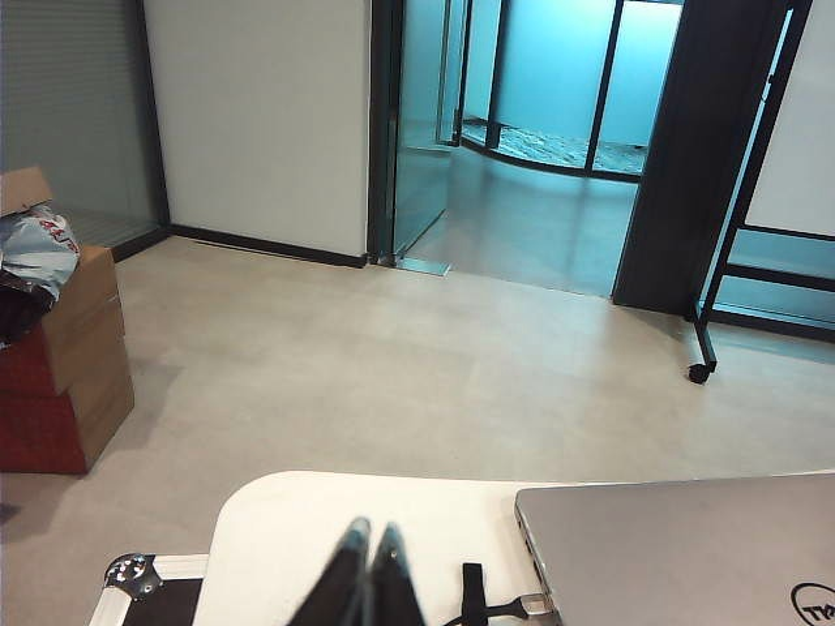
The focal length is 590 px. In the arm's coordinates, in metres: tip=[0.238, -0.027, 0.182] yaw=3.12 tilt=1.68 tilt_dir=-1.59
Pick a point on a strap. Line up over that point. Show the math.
Strap: pixel (474, 584)
Spot straight below the gripper: below the picture
Gap right in the picture ≈ 0.047 m
Gap up in the picture ≈ 0.204 m
Picture right, in the arm's axes = (cos(yaw), sin(yaw)) = (cos(3.12), sin(3.12)) = (-1.000, 0.022)
Picture up, in the arm's axes = (-sin(yaw), cos(yaw)) = (-0.022, -1.000)
Move = gap right × picture right + gap up × picture up = 0.047 × (-1.000, 0.022) + 0.204 × (-0.022, -1.000) = (-0.051, -0.203) m
Target = tip + move = (0.238, -0.027) + (-0.051, -0.203) = (0.187, -0.230) m
Distance to move = √((-0.051)² + (-0.203)²) = 0.209 m
Already lined up (within 0.02 m)? 0.209 ≥ 0.02, so no
